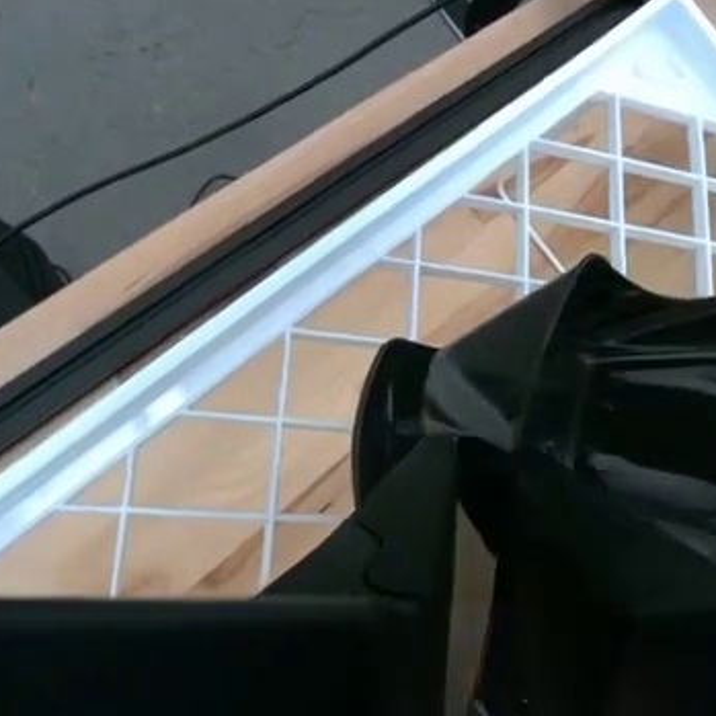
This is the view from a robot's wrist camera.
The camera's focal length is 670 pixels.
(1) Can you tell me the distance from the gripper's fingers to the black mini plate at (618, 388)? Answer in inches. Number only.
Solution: 1.2
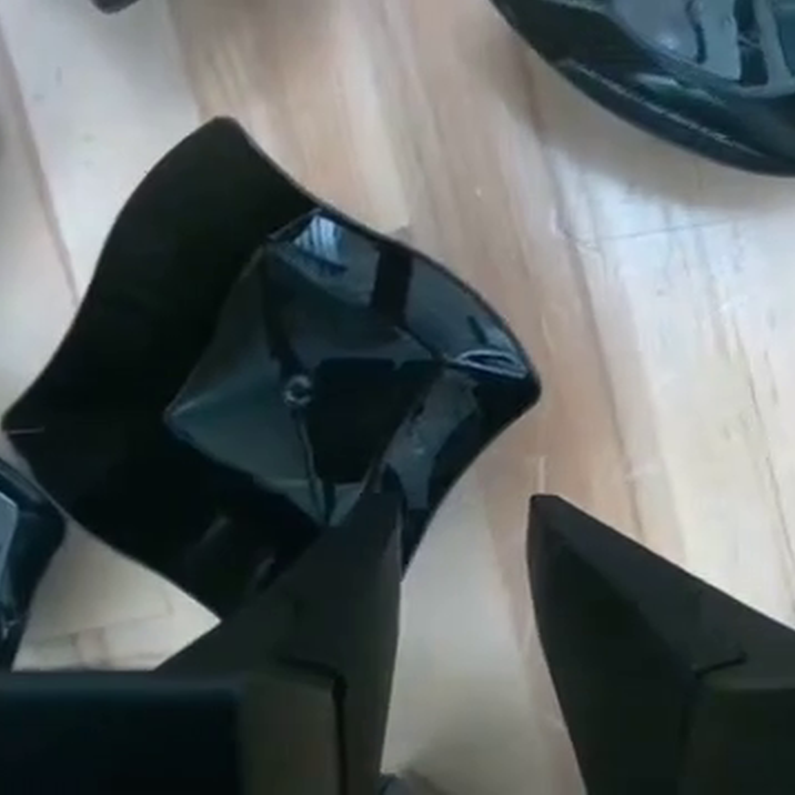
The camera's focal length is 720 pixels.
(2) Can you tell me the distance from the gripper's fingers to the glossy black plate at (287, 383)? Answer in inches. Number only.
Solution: 2.2
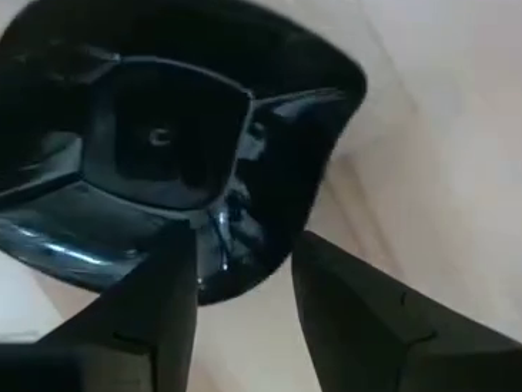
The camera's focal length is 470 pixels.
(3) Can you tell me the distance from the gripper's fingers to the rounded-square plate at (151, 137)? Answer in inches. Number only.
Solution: 1.4
